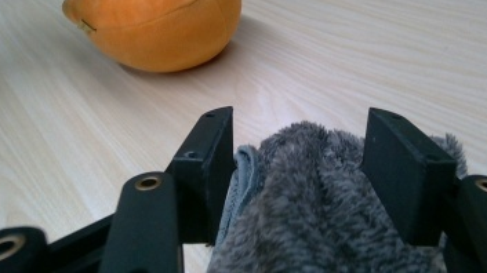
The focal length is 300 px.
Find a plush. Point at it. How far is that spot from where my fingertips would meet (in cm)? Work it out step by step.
Where the fingertips would meet: at (293, 125), depth ≈ 11.2 cm
Plush: at (153, 4), depth ≈ 21.5 cm
Forward = object depth - fingertip depth = 21.5 - 11.2 = 10.3 cm
Right of the fingertips ≈ -9.2 cm
Down from the fingertips ≈ -8.0 cm
Straight-line distance = sqrt(forward^2 + right^2 + down^2) = sqrt(10.3^2 + (-9.2)^2 + (-8.0)^2) = 16.0 cm
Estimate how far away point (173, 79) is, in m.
0.273
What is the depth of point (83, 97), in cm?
27.1
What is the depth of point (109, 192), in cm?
19.7
